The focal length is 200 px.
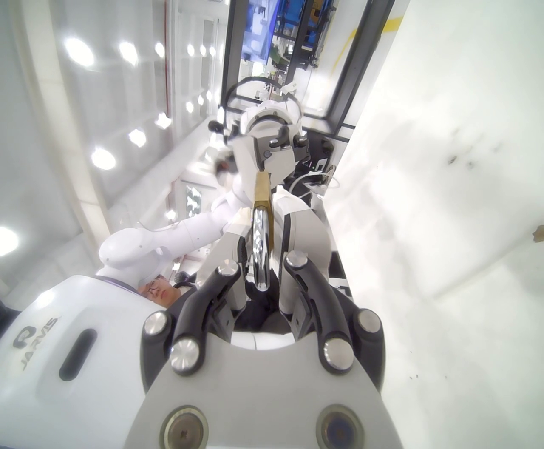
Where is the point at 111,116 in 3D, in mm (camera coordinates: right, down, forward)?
(-2914, -1828, 3595)

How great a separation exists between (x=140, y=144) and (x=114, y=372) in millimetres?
5254

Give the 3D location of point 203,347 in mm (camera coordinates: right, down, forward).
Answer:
(-20, 40, 61)

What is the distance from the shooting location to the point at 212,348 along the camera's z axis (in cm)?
6.2

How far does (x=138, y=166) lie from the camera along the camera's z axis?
4.54m

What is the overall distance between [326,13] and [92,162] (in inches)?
209.51

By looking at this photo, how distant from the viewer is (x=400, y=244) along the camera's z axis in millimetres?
270

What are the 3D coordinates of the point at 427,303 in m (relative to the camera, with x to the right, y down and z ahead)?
(0.171, 0.094, 0.214)

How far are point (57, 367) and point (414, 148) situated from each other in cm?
56.4

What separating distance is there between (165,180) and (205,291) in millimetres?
5544

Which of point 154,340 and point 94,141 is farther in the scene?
point 94,141

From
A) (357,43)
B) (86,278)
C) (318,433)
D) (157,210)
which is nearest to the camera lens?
(318,433)

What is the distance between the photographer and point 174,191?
215.86 inches

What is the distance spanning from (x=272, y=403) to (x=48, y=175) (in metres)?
4.92

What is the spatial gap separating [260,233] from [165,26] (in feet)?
19.74

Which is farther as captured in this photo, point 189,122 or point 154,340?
point 189,122

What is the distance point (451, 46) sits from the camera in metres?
0.23

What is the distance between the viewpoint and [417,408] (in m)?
0.19

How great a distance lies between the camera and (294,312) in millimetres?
92

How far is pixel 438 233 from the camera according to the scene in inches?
8.54

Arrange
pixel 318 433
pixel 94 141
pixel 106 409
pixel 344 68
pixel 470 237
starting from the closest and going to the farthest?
pixel 318 433
pixel 470 237
pixel 106 409
pixel 344 68
pixel 94 141

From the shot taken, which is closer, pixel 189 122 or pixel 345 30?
pixel 345 30

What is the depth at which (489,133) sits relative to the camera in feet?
0.58
